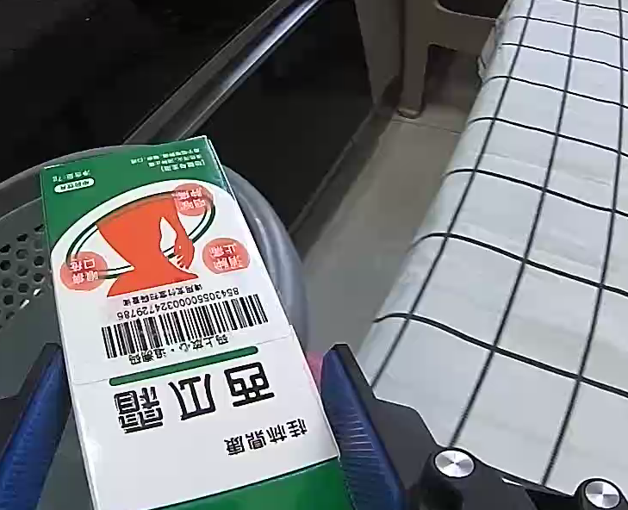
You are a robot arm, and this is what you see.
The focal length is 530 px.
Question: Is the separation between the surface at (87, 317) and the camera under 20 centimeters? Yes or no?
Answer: yes

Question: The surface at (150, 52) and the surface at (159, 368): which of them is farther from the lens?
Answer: surface at (150, 52)

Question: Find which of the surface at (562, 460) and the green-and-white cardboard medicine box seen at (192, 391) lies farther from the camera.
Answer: surface at (562, 460)

